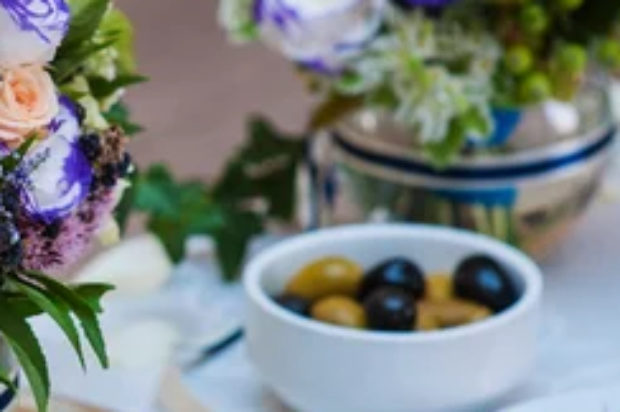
[request] The white ceramic bowl near column 390, row 359 — depth? Tell me briefly.
[reply] About 4.0 feet.
